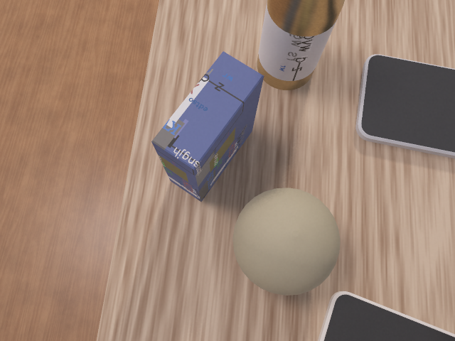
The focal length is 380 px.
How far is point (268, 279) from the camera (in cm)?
21.8
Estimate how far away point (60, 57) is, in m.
1.12
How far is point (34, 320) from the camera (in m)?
0.92
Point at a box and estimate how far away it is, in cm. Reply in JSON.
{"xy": [210, 126], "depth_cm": 20.8}
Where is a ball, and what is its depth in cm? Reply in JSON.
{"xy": [286, 241], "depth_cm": 21.0}
